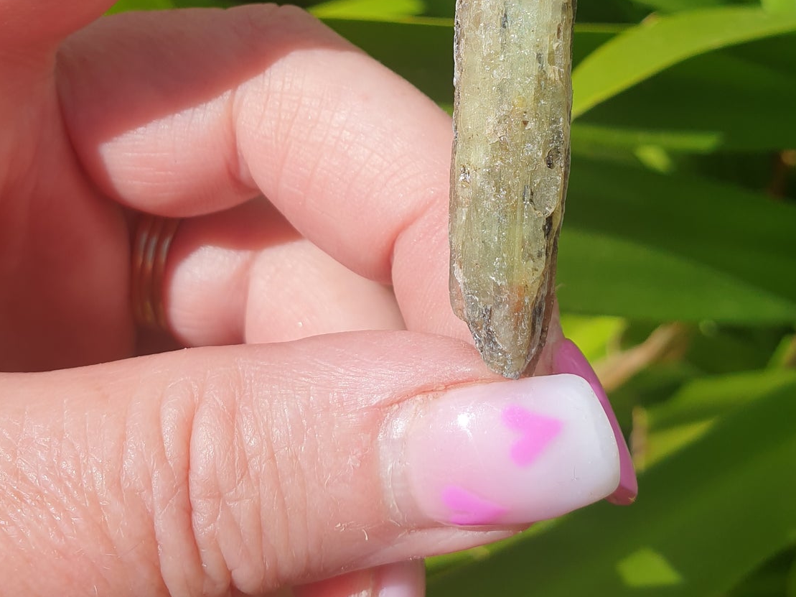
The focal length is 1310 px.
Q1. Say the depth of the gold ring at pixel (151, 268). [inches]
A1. 5.7

